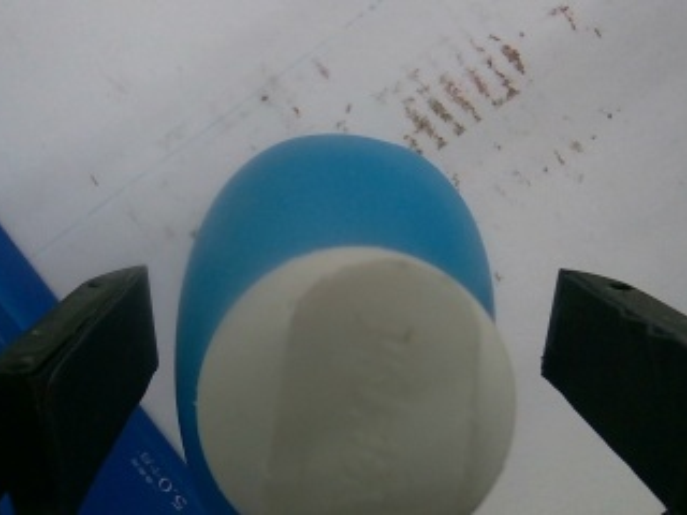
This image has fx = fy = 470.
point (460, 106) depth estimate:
0.238 m.
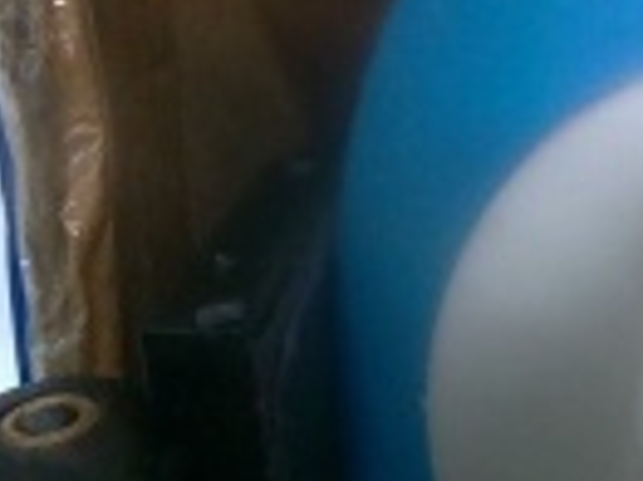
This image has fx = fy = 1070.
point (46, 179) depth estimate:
0.086 m.
